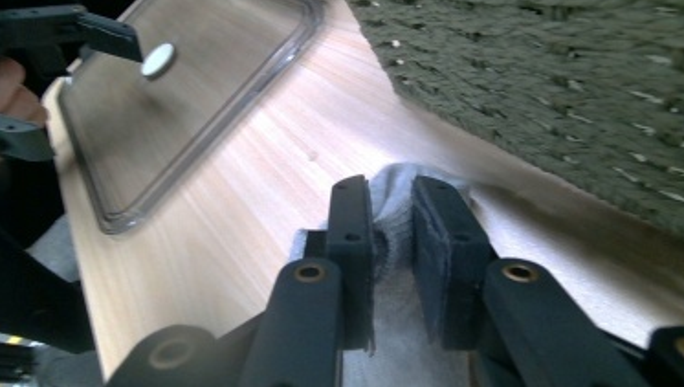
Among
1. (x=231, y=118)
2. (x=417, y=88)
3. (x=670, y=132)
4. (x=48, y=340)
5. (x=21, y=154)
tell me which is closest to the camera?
(x=670, y=132)

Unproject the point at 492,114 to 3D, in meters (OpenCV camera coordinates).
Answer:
(0.053, -0.028, 0.139)

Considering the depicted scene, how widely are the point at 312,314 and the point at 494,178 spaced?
112 mm

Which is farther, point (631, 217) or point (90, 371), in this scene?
point (90, 371)

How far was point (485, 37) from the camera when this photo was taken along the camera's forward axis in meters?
0.110

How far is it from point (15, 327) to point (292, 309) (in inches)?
19.12

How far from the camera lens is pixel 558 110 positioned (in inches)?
4.35

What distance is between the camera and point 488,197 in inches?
5.84

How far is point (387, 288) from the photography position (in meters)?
0.101

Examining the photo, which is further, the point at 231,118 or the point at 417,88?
the point at 231,118

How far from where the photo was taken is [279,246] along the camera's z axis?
18.6cm

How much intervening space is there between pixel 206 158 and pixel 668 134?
22.4cm

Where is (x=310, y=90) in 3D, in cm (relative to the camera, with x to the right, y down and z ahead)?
(-1.8, -6.0, 23.0)

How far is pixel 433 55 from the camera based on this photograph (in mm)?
139

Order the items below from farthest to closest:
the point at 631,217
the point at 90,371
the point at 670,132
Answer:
the point at 90,371, the point at 631,217, the point at 670,132

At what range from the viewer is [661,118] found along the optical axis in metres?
0.086

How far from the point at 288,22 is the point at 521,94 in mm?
203

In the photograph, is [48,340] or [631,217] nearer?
[631,217]

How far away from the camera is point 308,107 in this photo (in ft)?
0.736

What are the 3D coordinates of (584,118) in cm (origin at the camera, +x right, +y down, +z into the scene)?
(6.6, -2.0, 10.5)

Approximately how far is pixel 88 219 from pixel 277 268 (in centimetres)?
17.6

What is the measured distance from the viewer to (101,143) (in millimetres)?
323

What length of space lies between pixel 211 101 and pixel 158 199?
0.075m
